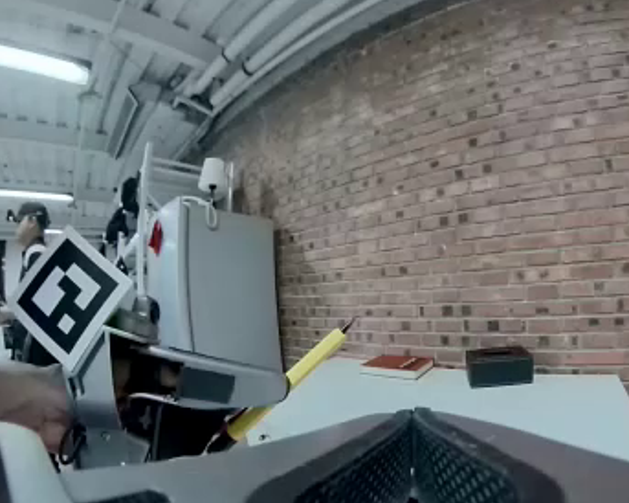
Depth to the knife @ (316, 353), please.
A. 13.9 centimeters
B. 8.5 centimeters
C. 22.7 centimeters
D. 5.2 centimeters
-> C. 22.7 centimeters
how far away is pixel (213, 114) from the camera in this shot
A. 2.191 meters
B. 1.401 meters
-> A. 2.191 meters
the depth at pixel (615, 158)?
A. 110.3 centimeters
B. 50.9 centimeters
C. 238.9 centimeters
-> B. 50.9 centimeters
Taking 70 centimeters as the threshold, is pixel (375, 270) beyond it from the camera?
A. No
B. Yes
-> B. Yes
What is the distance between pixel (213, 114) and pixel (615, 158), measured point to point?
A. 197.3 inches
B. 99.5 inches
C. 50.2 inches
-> B. 99.5 inches
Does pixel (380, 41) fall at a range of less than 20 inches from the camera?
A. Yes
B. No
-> B. No
